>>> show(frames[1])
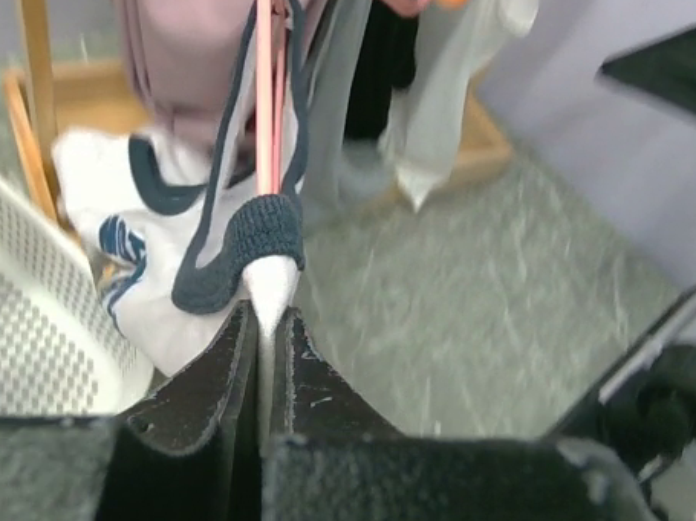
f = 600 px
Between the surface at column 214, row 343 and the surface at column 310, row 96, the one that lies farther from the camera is the surface at column 310, row 96.
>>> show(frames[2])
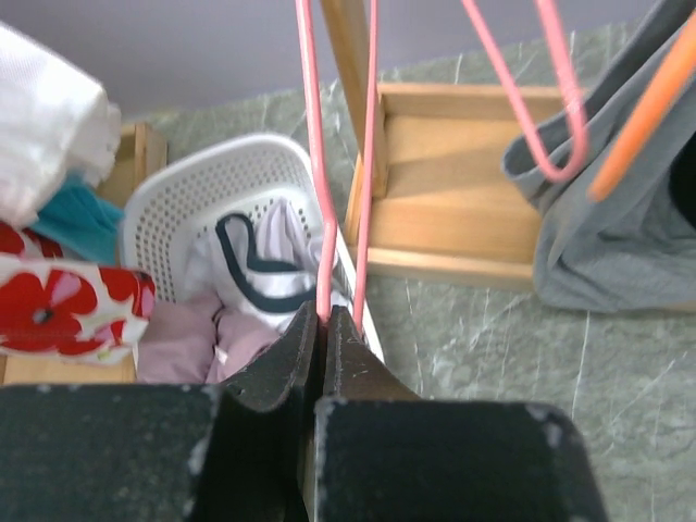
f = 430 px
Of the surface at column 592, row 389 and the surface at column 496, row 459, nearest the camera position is the surface at column 496, row 459.
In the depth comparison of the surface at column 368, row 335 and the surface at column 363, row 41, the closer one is the surface at column 363, row 41.
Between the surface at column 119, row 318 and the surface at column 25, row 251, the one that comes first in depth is the surface at column 119, row 318.
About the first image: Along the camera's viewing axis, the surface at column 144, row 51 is 505 mm out.
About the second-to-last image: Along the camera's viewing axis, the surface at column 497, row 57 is 906 mm out.
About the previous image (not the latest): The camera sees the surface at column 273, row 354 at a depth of 110 mm.
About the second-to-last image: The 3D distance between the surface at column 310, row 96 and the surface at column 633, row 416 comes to 435 mm.
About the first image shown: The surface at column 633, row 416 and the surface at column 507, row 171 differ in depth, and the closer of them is the surface at column 633, row 416.
